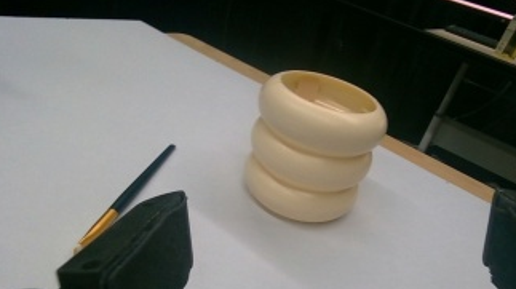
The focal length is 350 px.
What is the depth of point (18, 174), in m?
0.248
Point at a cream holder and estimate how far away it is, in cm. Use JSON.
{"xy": [318, 131], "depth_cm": 23.8}
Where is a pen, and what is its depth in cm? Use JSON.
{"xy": [120, 198], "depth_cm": 24.7}
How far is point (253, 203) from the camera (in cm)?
29.4
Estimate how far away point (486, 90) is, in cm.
157.9
